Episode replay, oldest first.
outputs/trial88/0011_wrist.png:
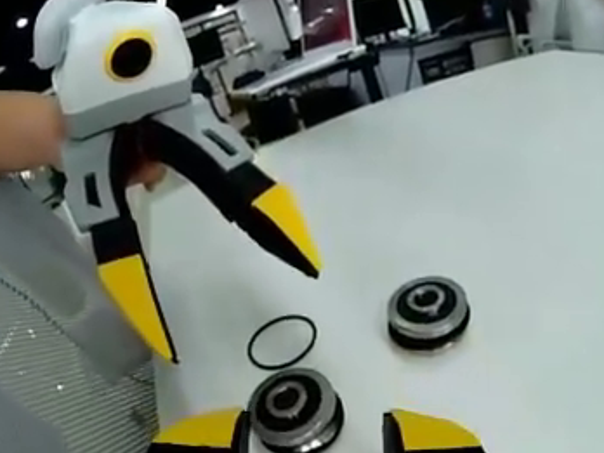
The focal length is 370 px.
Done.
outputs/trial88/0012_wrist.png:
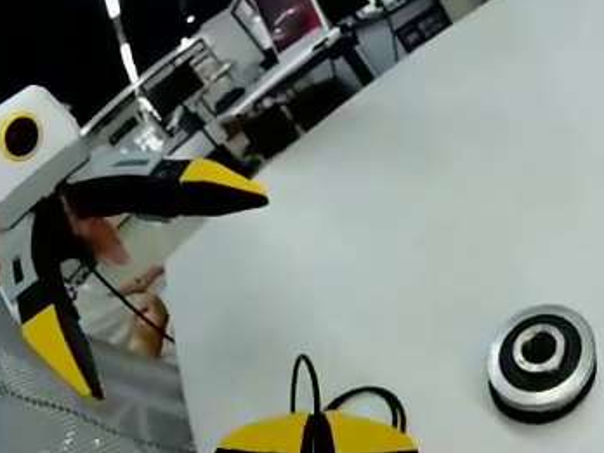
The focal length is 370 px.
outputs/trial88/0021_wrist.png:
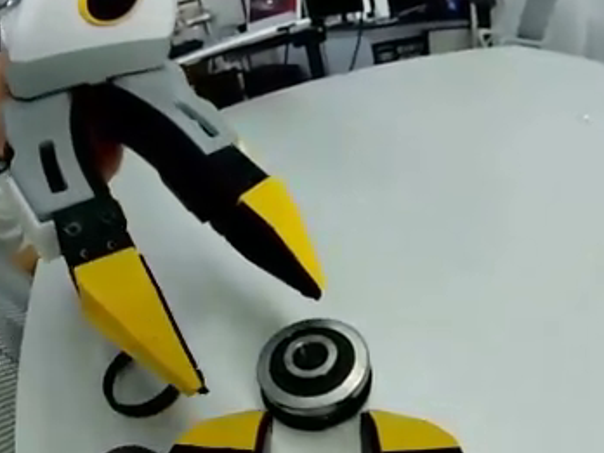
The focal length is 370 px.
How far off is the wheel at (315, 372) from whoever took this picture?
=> Estimated at 0.120 metres.
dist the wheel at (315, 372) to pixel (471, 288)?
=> About 0.091 metres, straight-line.
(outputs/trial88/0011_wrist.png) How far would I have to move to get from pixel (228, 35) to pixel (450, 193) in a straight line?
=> Around 5.052 metres, point to point.
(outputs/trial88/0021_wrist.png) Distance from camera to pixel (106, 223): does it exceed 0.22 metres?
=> No.
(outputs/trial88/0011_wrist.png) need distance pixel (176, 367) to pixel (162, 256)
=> 0.182 metres or so.
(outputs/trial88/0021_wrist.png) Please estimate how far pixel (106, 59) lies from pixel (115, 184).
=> Around 0.293 metres, point to point.
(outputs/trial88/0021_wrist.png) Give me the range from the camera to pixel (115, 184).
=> Roughly 0.380 metres.
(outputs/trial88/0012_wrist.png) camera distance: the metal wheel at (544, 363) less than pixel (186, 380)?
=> Yes.
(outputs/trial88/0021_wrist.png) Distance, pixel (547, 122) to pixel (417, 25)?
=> Approximately 1.932 metres.
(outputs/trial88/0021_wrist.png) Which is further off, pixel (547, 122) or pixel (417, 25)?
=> Pixel (417, 25) lies farther out.
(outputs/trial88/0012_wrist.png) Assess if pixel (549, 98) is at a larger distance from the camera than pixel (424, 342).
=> Yes.
